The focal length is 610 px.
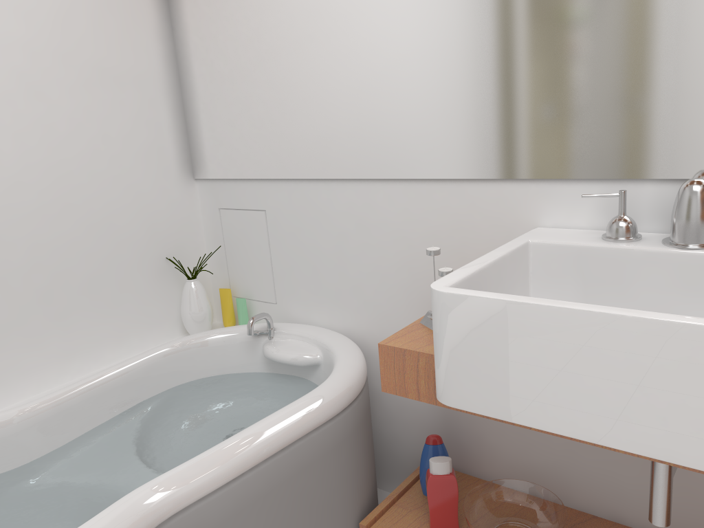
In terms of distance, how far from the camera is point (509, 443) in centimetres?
169

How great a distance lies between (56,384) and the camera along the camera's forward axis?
6.16ft

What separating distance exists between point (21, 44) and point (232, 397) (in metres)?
1.18

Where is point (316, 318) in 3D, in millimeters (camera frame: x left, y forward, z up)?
(118, 2031, -182)

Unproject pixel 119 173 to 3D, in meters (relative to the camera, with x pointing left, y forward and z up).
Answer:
(0.76, 1.99, 0.29)

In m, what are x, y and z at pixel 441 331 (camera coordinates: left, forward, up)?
(-0.16, 1.07, -0.12)

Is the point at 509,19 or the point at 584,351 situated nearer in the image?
the point at 584,351

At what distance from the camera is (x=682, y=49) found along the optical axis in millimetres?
1209

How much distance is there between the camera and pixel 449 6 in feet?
4.85

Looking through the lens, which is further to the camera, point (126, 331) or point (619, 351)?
point (126, 331)

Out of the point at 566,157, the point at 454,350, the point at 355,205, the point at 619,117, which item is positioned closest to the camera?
the point at 454,350

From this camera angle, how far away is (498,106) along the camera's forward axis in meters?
1.46

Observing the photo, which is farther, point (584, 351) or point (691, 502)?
point (691, 502)

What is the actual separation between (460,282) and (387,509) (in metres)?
0.86

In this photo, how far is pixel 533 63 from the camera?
1.39 meters

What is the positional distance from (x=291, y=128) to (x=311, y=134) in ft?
0.28

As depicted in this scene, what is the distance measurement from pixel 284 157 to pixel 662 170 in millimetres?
1088

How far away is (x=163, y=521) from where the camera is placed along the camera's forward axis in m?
1.15

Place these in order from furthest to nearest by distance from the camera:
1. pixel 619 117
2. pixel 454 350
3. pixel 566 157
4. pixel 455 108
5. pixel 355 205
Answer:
pixel 355 205 → pixel 455 108 → pixel 566 157 → pixel 619 117 → pixel 454 350

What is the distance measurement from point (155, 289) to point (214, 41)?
860 millimetres

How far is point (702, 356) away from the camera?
82 cm

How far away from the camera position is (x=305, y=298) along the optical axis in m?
2.04

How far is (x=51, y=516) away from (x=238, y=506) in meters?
0.42
